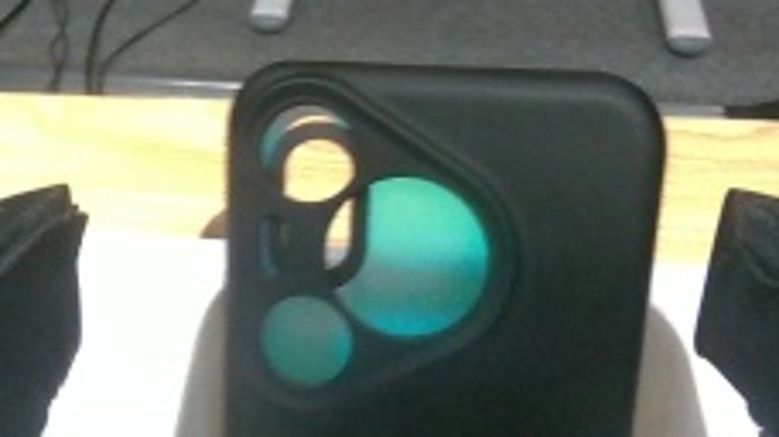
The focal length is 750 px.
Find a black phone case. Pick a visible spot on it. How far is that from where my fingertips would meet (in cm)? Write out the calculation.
Where the fingertips would meet: pixel (371, 229), depth ≈ 11.2 cm
Black phone case: pixel (432, 349), depth ≈ 13.6 cm
Ahead = object depth − fingertip depth = 13.6 − 11.2 = 2.4 cm
Right of the fingertips ≈ 1.3 cm
Down from the fingertips ≈ 2.3 cm
Distance = √(ahead² + right² + down²) = √(2.4² + 1.3² + 2.3²) = 3.6 cm
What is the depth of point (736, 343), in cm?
8.5
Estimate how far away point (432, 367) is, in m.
0.136
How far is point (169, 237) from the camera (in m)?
0.282
